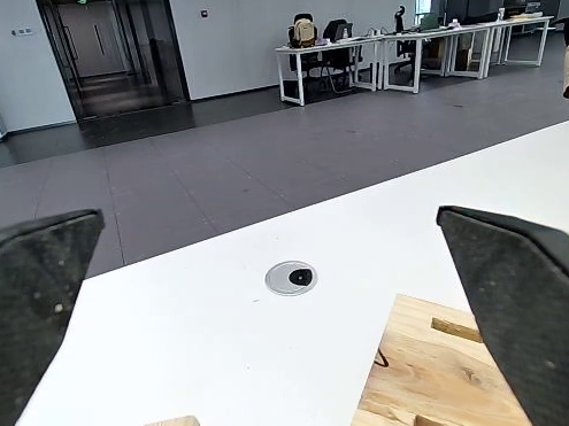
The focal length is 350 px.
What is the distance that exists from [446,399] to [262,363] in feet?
0.487

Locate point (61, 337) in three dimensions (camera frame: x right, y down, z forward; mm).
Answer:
(-50, 28, 79)

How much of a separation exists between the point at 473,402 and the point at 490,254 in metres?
0.213

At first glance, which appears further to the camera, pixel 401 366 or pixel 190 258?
pixel 190 258

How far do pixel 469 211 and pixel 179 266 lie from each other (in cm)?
42.1

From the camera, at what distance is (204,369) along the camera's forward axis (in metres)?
0.312

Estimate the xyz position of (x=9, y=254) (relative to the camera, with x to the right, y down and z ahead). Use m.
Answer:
(-0.049, 0.007, 0.064)

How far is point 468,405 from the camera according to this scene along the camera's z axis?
0.756ft

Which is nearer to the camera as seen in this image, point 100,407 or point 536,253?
point 536,253

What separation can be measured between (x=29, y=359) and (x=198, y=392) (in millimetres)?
255

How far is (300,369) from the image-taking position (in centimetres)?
29.8

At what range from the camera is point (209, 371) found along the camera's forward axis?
309 millimetres

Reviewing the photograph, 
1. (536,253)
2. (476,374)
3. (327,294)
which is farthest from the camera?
(327,294)

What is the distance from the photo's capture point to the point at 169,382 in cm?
30.4

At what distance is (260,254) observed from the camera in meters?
0.466

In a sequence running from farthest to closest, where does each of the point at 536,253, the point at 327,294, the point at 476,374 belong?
1. the point at 327,294
2. the point at 476,374
3. the point at 536,253

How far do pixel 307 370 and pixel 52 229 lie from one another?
263 millimetres

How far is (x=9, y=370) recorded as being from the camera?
62mm

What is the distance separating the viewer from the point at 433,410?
23.2cm

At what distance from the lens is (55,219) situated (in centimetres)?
7.9

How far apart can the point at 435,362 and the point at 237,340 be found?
17.6 centimetres

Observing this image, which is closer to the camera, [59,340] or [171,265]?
[59,340]

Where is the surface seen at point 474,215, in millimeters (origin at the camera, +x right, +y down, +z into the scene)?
(44, 0, 81)
